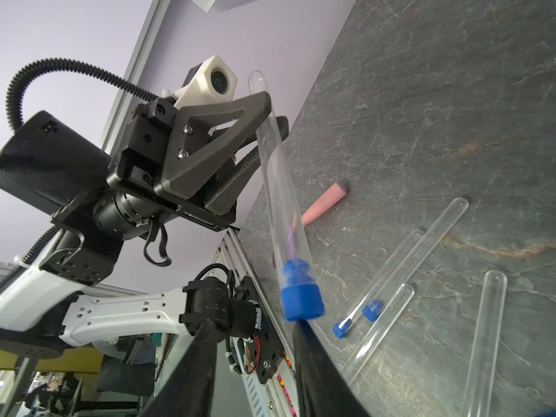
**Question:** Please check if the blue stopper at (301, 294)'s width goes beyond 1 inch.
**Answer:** No.

